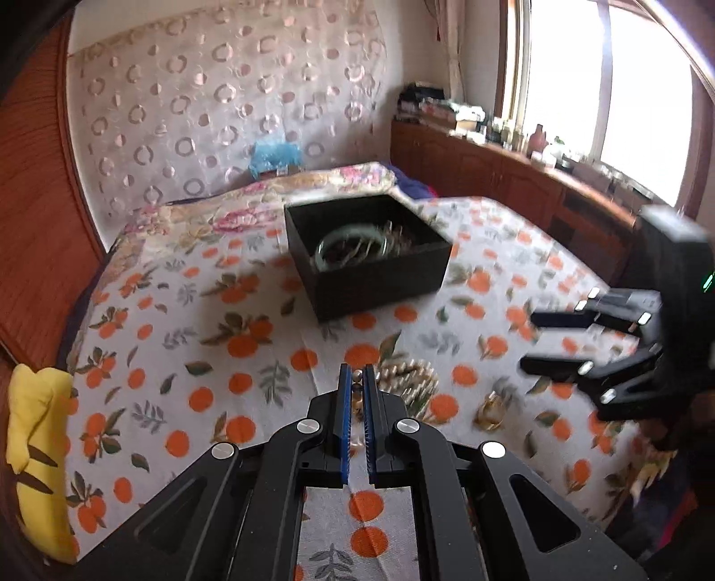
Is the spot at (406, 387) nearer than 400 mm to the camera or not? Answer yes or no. yes
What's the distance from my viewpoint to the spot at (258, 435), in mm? about 160 mm
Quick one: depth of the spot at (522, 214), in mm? about 1227 mm
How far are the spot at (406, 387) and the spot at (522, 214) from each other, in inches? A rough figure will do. about 57 in
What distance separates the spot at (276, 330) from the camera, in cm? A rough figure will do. about 23 cm
